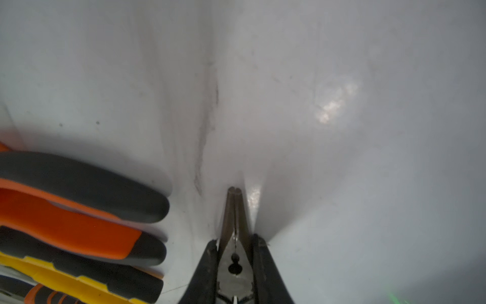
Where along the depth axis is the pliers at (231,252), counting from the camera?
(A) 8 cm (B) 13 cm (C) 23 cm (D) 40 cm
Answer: (A) 8 cm
